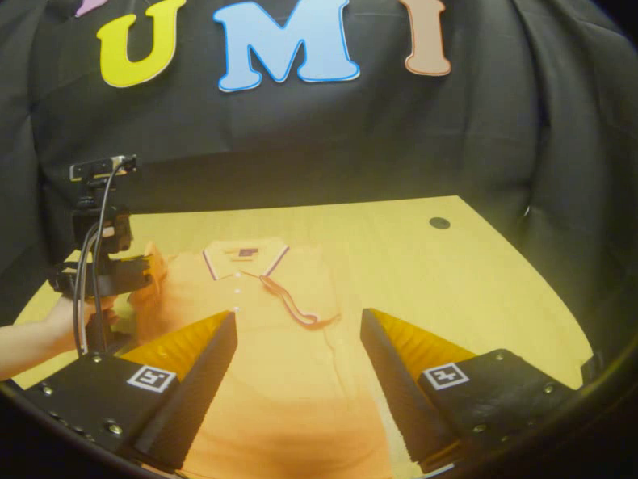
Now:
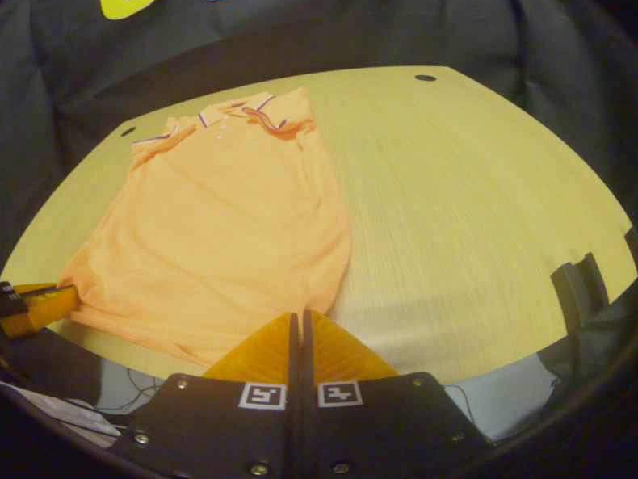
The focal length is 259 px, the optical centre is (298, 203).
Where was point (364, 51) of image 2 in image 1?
[380, 180]
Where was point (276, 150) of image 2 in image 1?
[303, 343]
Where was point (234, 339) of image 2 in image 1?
out of view
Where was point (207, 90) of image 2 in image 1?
[208, 203]
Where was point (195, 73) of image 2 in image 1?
[196, 183]
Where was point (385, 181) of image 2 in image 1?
hidden
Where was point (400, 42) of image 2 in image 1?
[417, 170]
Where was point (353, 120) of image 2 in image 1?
[378, 305]
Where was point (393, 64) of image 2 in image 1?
[406, 194]
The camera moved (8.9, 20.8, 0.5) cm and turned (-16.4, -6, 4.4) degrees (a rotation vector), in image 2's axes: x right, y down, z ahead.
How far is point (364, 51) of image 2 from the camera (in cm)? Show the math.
In image 1: (380, 180)
Lens distortion: too large to triangulate
Depth ≈ 58.5 cm
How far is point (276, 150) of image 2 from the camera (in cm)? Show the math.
In image 1: (303, 343)
Lens distortion: too large to triangulate
Depth ≈ 35.0 cm
